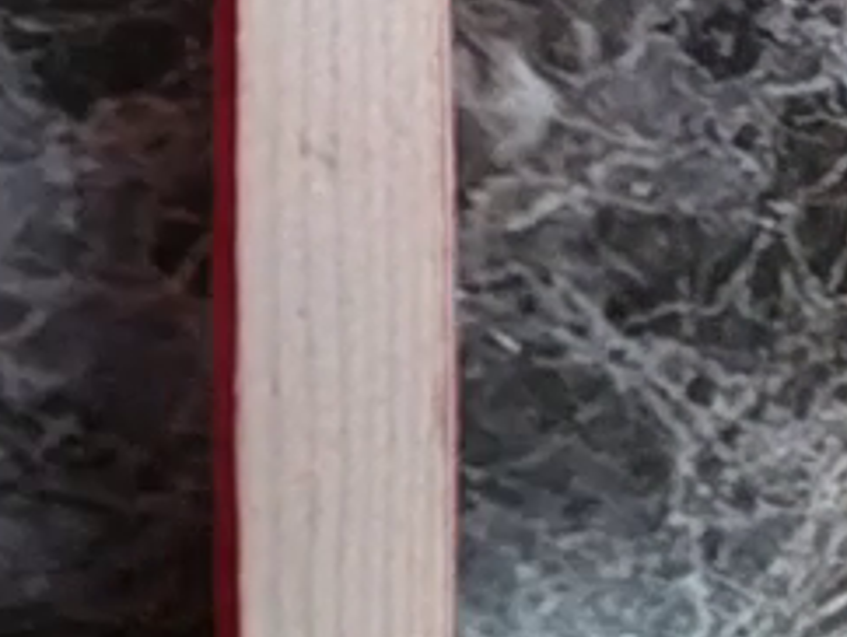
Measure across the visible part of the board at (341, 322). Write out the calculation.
Physical span: about 1.6 cm
Edges: (222, 322), (449, 322)
Span in the image = 449 - 222 = 227 px
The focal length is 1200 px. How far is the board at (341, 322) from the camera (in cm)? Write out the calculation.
Depth = focal length * physical span / span in the image = 1200 * 1.6 / 227 = 8.5 cm
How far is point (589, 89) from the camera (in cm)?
11.6
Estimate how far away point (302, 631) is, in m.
0.079
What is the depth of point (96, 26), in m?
0.102
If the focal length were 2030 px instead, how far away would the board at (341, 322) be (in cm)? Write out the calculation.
Depth = focal length * physical span / span in the image = 2030 * 1.6 / 227 = 14.3 cm
